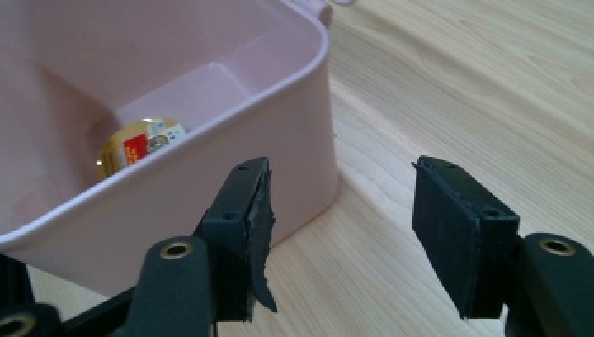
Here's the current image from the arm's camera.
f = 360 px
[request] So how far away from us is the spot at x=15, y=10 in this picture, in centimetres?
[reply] Depth: 24.9 cm.
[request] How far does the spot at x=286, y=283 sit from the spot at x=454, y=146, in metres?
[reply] Around 0.156 m.
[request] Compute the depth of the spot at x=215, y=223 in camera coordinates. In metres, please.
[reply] 0.072 m from the camera.
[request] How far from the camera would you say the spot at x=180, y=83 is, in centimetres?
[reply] About 34.5 cm from the camera.
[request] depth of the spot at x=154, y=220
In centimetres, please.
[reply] Roughly 15.4 cm from the viewpoint.
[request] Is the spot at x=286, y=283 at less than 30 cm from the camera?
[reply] yes
